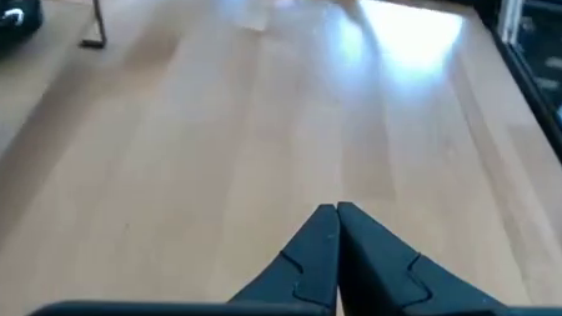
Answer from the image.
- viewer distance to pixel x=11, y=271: 9.7 inches
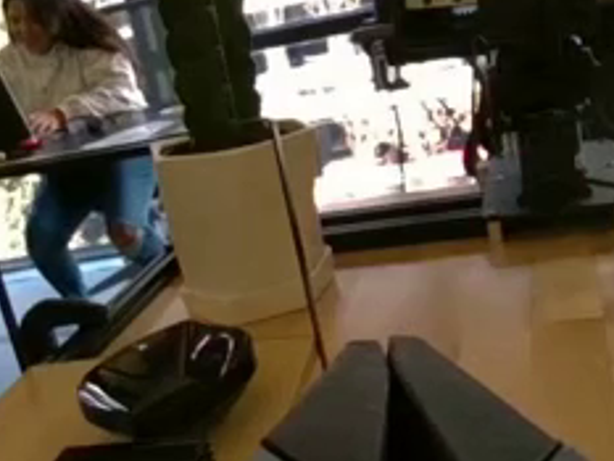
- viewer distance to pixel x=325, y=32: 122.9 inches
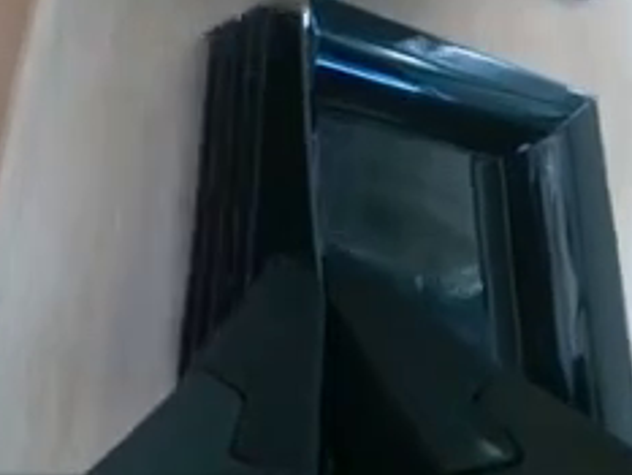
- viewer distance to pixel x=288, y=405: 2.7 inches
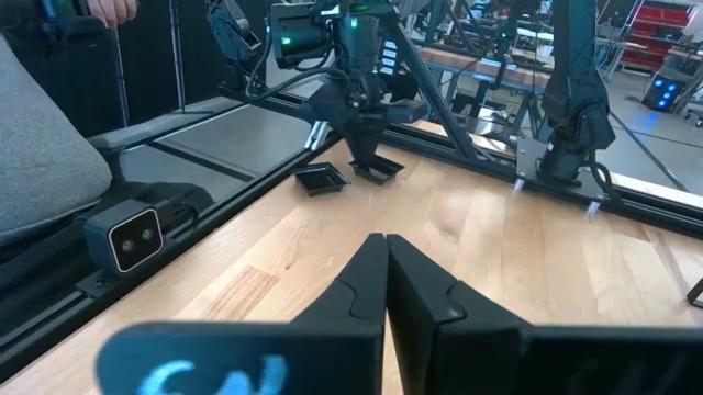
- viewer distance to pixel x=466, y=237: 16.4 inches
